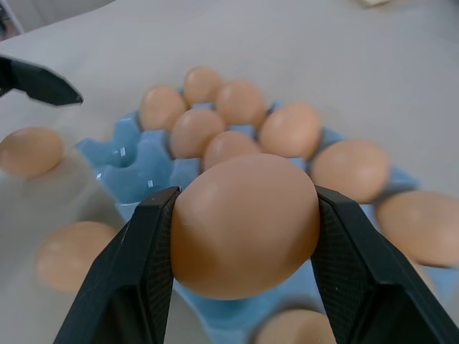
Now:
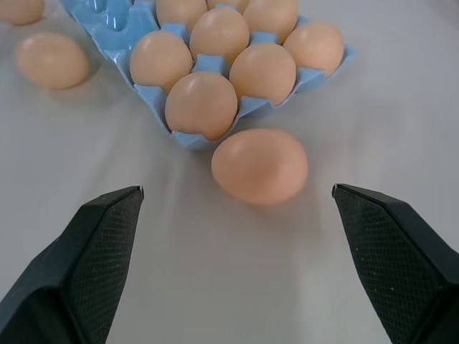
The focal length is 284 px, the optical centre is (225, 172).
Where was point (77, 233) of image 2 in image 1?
on the gripper
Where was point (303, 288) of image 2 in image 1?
out of view
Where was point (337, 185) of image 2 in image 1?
on the gripper
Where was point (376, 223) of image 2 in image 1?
on the gripper
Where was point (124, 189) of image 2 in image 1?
on the gripper
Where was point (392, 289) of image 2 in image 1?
on the gripper
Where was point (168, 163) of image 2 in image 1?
out of view
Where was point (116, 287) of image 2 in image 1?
on the gripper
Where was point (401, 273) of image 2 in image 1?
on the gripper
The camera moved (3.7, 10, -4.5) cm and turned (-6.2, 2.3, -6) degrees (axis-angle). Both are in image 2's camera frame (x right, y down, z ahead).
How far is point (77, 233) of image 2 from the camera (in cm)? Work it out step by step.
Same point in image 1: it moves with the camera, so can't triangulate
Estimated depth ≈ 6.5 cm
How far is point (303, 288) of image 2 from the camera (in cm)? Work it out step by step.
Same point in image 1: out of view, so can't triangulate
Estimated depth ≈ 13.5 cm
